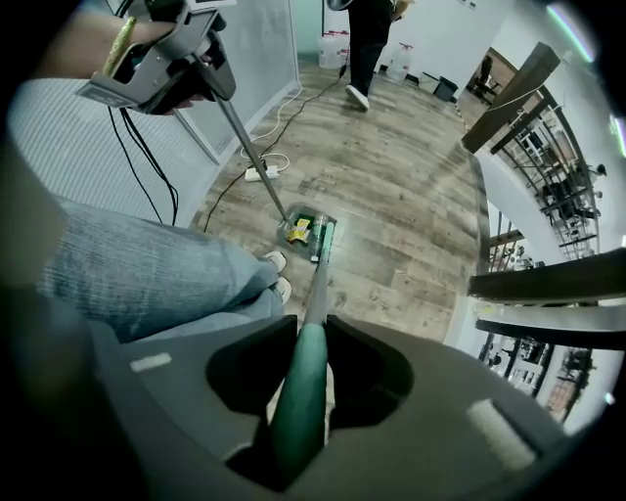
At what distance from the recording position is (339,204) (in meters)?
0.829

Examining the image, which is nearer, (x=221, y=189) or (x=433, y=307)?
(x=433, y=307)

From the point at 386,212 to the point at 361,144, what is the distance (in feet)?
1.834

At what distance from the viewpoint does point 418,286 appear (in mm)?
721

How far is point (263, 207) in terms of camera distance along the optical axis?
838 mm

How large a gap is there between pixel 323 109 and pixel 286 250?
1.275m

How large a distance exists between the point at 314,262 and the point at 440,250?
2.583ft

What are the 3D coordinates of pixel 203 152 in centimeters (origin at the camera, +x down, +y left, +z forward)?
(-60.6, 71.4, 74.1)

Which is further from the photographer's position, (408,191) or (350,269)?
(408,191)

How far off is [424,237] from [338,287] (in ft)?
1.995

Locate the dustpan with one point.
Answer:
(284, 222)

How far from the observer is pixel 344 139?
0.941 metres

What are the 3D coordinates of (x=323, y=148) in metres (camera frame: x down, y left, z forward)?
(-0.674, -0.067, 0.924)

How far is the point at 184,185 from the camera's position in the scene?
713 mm

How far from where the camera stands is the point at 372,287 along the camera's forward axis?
0.730m

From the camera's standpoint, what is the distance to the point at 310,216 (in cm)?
80.6

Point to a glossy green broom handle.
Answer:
[311, 347]

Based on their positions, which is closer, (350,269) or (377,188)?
(350,269)

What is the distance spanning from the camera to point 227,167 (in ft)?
3.015

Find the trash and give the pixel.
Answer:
(301,230)
